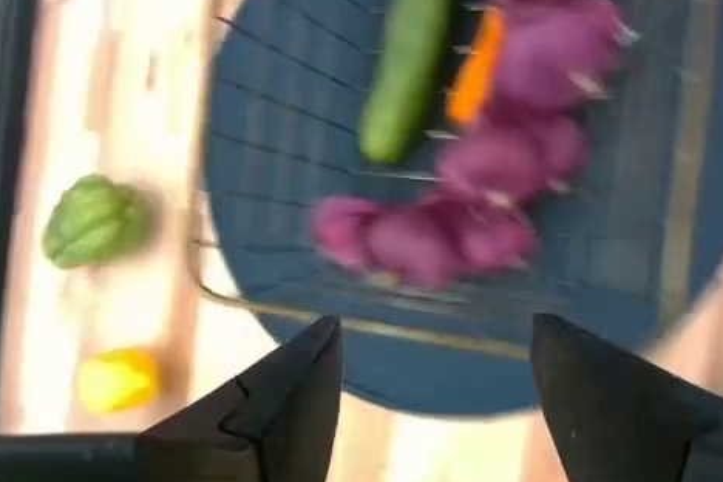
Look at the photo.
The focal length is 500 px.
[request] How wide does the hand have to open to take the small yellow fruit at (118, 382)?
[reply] 4.3 cm
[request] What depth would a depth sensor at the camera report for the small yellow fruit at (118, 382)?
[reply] 37.6 cm
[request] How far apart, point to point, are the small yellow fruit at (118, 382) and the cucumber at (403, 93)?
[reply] 29.9 cm
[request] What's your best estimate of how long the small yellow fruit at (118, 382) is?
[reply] 6.2 cm
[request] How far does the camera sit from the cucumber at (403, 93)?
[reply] 30.2 cm
